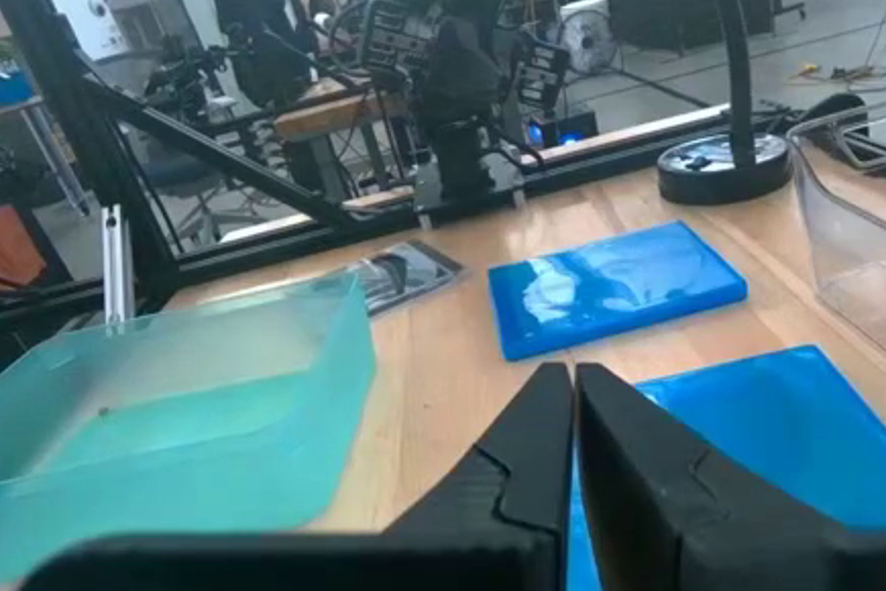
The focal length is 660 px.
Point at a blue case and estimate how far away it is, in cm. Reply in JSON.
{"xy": [640, 278], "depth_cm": 49.0}
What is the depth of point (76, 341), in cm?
49.4
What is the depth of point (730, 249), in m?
0.521
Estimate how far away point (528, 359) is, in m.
0.442
